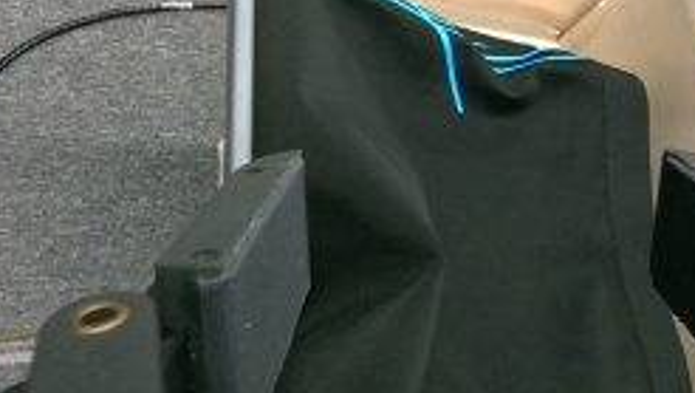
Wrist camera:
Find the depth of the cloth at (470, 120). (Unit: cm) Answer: 23.3
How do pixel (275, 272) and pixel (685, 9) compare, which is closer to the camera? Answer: pixel (275, 272)
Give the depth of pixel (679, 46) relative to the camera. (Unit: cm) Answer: 24.2
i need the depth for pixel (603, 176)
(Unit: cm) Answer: 23.4
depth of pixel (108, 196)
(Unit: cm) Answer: 87.9
